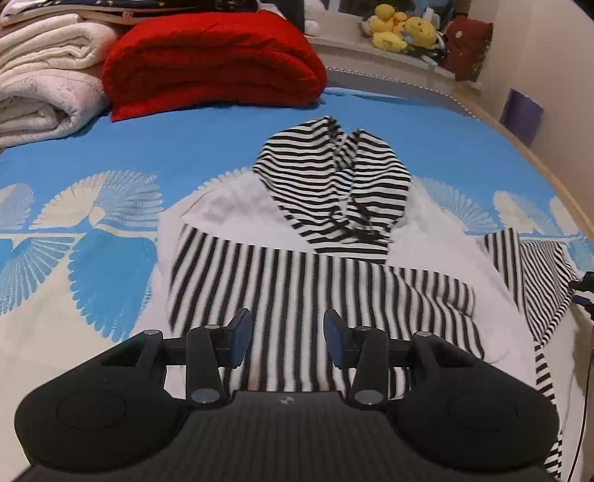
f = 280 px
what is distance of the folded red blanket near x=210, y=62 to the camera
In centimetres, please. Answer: About 51.8 cm.
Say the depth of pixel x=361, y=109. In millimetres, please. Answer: I'd say 729 mm.
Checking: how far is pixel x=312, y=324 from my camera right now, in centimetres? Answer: Estimated at 28.2 cm.
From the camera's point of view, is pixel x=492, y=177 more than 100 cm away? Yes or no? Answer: no
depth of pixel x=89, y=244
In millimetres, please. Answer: That's 308 mm.
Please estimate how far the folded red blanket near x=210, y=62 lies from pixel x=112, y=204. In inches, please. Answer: roughly 15.6 in
